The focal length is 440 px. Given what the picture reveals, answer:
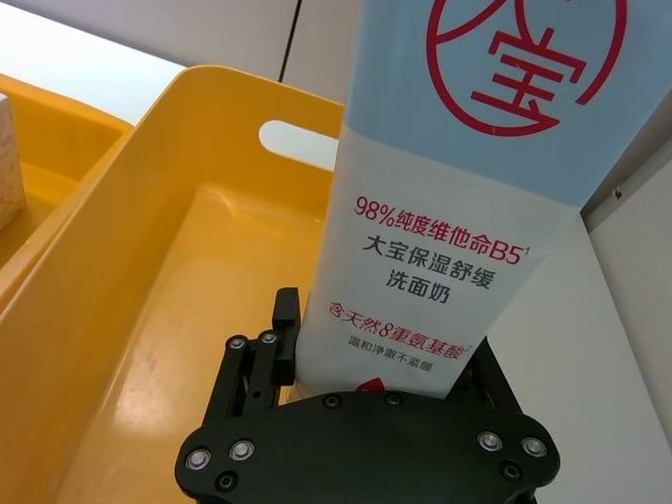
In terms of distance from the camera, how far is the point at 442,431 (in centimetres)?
10.7

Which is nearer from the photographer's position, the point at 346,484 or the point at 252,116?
the point at 346,484

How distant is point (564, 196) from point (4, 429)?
8.39 inches

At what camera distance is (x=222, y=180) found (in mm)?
350

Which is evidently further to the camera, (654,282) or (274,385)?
(654,282)

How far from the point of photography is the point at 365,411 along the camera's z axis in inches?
4.43

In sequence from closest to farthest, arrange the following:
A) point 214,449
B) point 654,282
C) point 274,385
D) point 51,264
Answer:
point 214,449 < point 274,385 < point 51,264 < point 654,282

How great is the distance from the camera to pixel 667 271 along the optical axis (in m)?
0.439

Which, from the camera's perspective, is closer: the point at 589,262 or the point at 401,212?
the point at 401,212

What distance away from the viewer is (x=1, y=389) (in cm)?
16.6

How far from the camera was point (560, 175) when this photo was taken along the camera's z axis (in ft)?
0.270

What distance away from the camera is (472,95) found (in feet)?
0.249

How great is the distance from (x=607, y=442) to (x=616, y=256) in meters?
0.243

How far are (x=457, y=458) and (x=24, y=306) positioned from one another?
16.6cm

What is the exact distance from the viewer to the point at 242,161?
338 millimetres

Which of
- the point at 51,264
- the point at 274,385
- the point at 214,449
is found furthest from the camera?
the point at 51,264

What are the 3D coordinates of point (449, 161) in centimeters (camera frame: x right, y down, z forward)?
(2.2, -1.7, 8.4)

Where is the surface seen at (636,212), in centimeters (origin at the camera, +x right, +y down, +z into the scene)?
(34.5, -4.5, 49.0)

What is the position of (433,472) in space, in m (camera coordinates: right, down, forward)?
(0.022, 0.050, 0.098)

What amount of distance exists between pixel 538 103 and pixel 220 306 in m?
0.260

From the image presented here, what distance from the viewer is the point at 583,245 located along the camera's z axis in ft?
1.632

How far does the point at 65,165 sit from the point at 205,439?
0.988 feet
